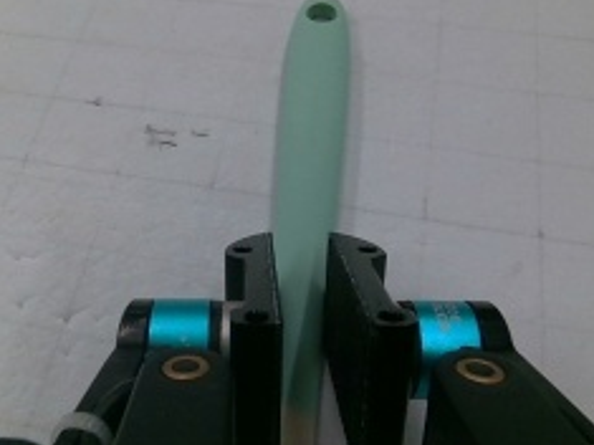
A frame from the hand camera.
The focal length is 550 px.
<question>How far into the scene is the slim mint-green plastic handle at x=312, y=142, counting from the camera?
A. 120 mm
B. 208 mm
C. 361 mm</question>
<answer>A</answer>
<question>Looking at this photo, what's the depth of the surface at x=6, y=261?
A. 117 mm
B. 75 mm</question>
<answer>A</answer>
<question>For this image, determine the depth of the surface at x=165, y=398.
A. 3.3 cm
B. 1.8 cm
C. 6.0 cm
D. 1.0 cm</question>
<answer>C</answer>
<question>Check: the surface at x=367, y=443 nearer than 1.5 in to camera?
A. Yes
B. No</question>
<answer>B</answer>
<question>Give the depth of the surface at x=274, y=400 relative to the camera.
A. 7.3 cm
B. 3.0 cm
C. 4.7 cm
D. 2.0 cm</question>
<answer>A</answer>
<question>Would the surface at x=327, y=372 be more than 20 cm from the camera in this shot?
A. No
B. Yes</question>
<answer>A</answer>
